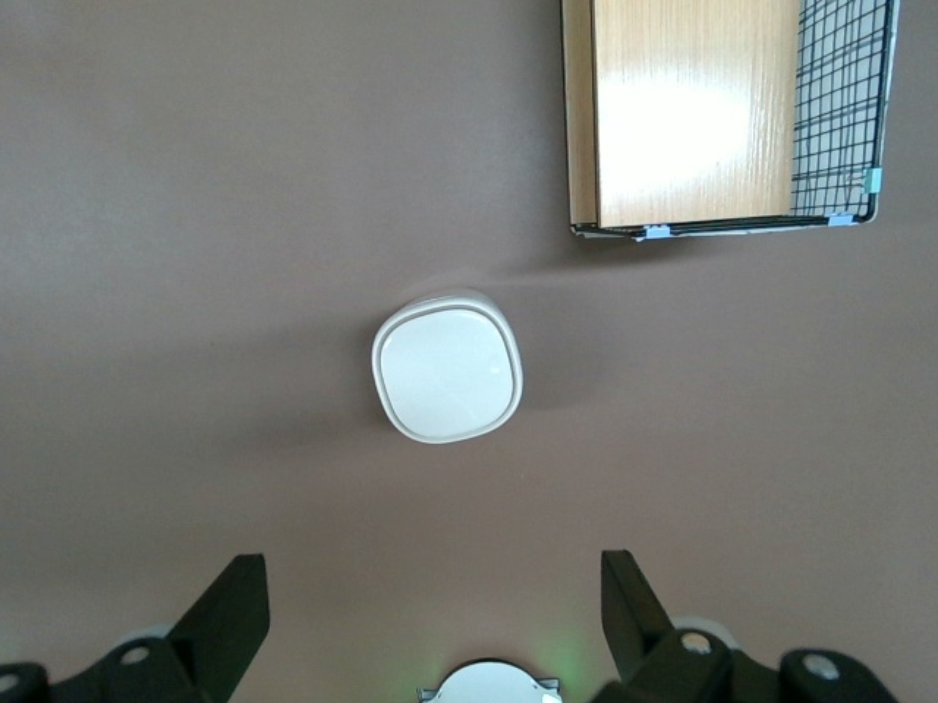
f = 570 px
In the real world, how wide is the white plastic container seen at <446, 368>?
134 millimeters

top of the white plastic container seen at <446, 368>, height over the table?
141 millimeters

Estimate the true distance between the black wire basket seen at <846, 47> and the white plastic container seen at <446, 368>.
394 millimeters

